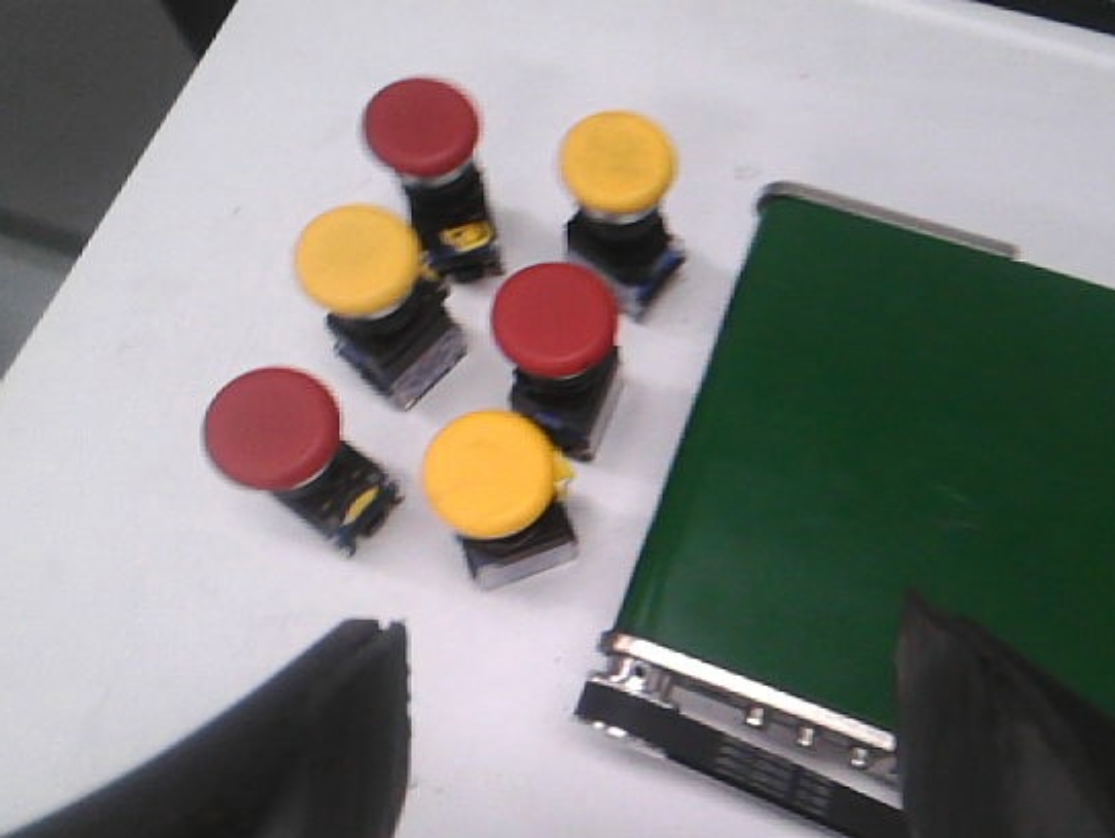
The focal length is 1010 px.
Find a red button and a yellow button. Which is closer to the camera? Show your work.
Red button: pixel (274, 421), depth ≈ 28.6 cm
Yellow button: pixel (618, 159), depth ≈ 31.9 cm
Depths: 28.6 < 31.9
Answer: red button
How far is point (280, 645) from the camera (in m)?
0.338
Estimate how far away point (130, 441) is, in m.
0.363
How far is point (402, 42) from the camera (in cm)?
43.0
